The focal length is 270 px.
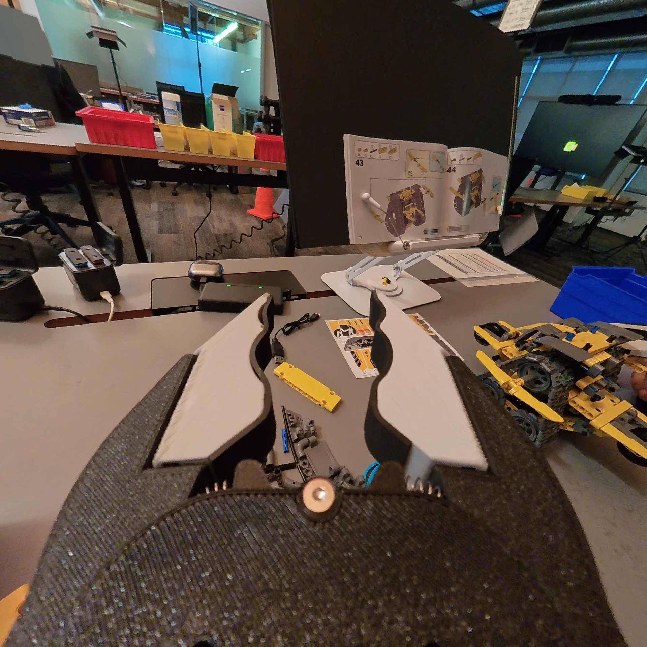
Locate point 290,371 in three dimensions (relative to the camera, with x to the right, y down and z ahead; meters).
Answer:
(-0.041, 0.060, 0.342)

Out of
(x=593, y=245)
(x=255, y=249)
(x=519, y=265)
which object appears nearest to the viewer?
(x=255, y=249)

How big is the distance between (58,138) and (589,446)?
1965 mm

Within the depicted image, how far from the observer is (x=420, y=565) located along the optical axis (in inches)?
1.71

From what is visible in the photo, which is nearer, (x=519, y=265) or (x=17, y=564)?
(x=17, y=564)

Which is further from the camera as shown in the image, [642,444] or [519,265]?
[519,265]

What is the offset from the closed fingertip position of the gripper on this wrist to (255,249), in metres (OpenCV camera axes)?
(-0.600, -0.633, 2.233)

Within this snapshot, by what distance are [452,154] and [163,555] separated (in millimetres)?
516

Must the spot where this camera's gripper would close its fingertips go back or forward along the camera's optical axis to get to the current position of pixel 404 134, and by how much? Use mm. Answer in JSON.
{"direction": "forward", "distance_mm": 206}

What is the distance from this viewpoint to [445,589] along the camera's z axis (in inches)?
1.62

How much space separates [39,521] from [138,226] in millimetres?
1862

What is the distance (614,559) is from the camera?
23.5cm

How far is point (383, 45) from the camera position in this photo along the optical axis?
12.49 inches

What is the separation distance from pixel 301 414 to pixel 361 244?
235 millimetres

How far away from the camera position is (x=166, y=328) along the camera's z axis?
381 mm

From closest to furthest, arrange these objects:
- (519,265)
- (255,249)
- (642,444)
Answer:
1. (642,444)
2. (255,249)
3. (519,265)

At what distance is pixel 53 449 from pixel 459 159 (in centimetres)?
59.4

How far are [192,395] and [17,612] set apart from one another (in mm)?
221

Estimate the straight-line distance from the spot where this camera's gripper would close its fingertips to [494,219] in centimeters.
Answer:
51.8

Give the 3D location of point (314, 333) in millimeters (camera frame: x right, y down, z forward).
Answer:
(-14, 15, 422)

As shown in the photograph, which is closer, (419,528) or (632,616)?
(419,528)

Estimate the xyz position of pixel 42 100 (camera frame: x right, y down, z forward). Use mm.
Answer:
(-1735, -1377, 1679)

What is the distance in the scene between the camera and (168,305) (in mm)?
423

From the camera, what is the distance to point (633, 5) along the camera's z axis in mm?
3478

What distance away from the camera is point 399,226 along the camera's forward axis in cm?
38.6

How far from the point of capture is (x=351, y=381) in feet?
1.161

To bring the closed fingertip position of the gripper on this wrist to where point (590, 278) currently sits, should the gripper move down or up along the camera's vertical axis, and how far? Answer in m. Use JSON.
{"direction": "up", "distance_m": 0.073}
